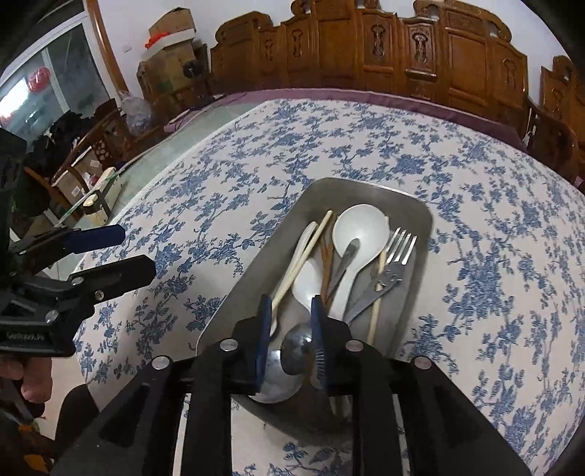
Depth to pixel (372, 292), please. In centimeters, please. 17.9 cm.
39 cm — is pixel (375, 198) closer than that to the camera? Yes.
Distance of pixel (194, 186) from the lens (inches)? 14.4 in.
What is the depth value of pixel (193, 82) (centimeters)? 124.6 cm.
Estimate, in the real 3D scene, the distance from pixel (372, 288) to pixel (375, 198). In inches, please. 3.5 in.
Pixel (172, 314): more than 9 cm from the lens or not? Yes.
